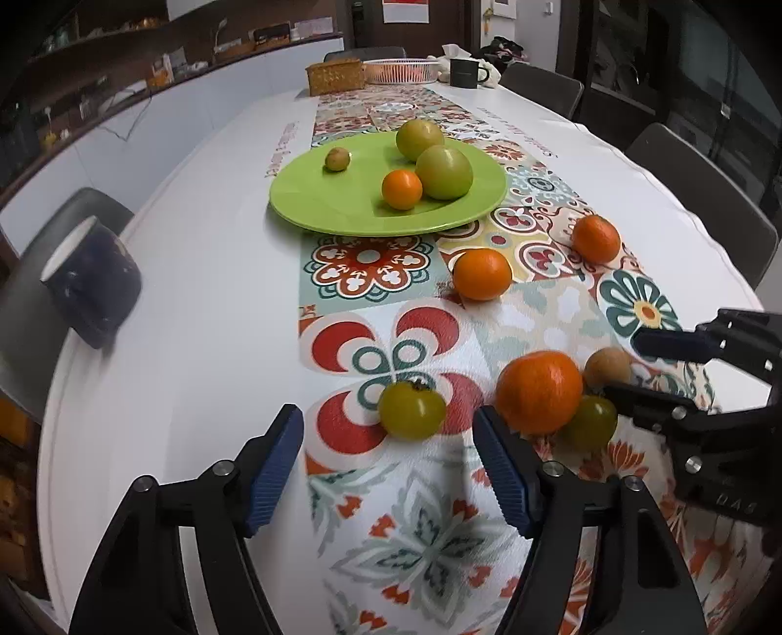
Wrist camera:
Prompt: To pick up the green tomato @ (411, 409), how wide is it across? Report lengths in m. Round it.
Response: 0.03 metres.

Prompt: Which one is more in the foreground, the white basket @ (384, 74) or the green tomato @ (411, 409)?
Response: The green tomato.

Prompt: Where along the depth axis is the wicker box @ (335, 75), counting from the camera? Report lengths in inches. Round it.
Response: 23 inches.

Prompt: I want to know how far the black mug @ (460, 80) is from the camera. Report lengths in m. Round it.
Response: 0.62 metres.

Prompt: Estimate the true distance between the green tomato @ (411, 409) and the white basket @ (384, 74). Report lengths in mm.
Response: 943 millimetres.

